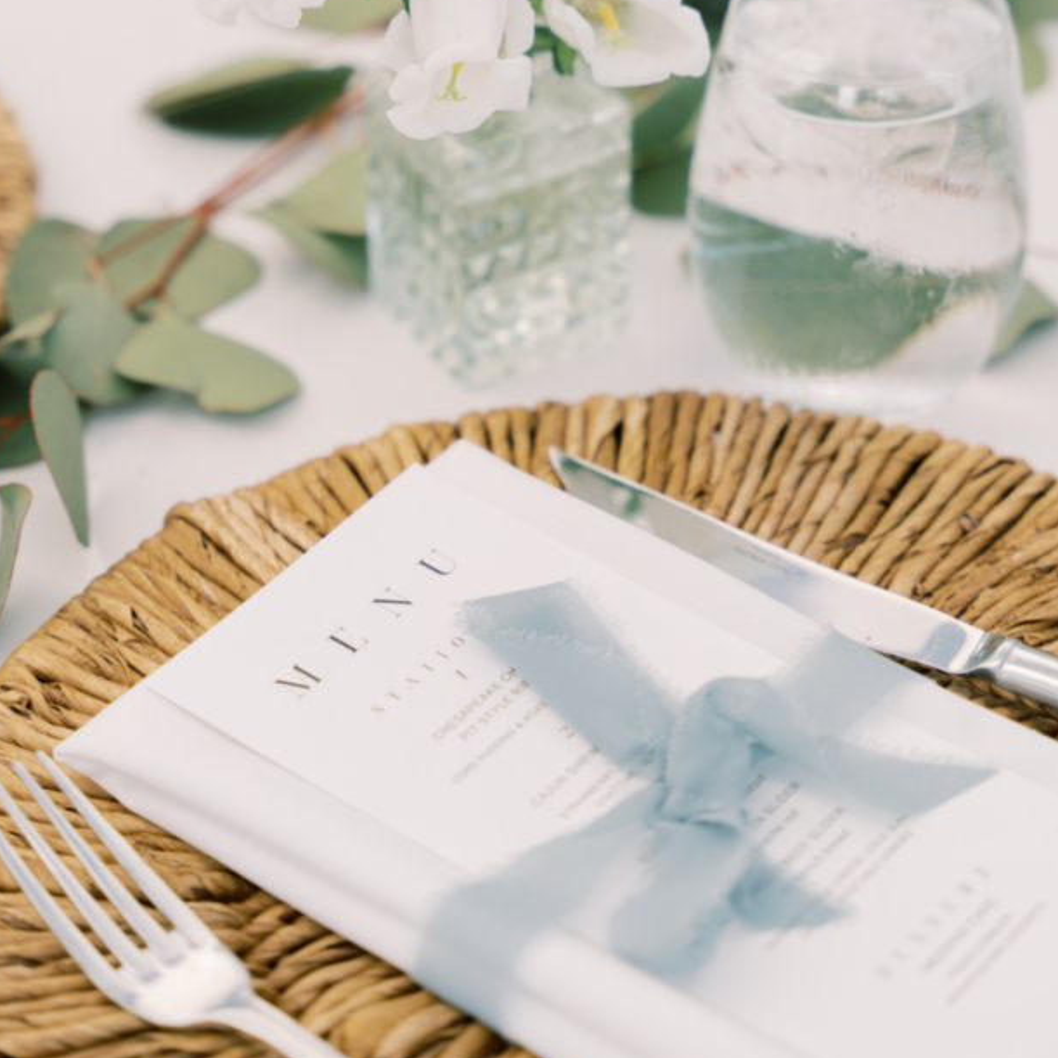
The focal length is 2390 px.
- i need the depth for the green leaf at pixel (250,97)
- About 762 mm
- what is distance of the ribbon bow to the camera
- About 495 mm
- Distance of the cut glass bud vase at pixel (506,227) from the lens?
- About 635 mm
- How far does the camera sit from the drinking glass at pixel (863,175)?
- About 579 mm
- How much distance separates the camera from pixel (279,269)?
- About 717 mm
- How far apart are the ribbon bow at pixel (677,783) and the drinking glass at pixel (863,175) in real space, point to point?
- About 164 mm
